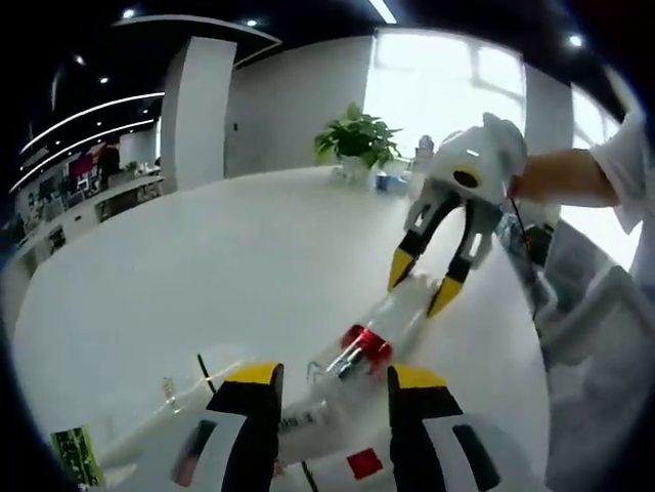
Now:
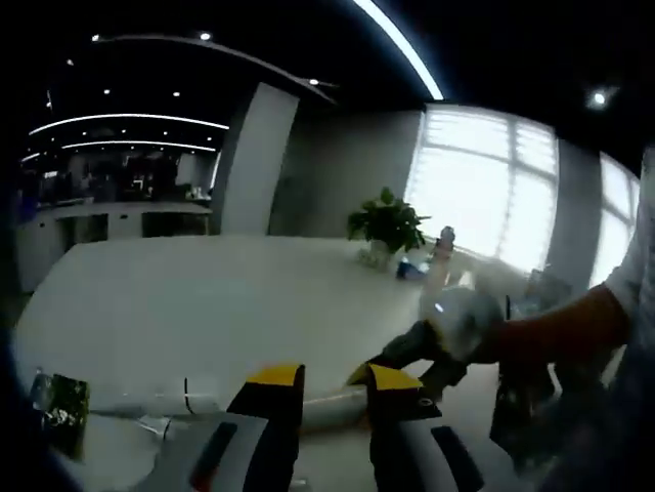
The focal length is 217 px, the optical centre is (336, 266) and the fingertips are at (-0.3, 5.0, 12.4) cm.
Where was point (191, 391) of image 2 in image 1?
[211, 371]
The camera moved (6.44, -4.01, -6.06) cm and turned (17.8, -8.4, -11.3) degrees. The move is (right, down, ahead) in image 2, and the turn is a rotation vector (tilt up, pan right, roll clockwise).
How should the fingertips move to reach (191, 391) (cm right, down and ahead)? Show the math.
In image 1: (211, 371)
Lens distortion: too large to triangulate
Depth ≈ 16.3 cm
Right of the camera ≈ -15.4 cm
Down from the camera ≈ 13.2 cm
From the fingertips = (right, down, depth) − fingertips = (-15.4, 13.2, 16.3) − (-0.3, 5.0, 12.4) = (-15.1, 8.2, 3.9) cm
Between the fingers? no
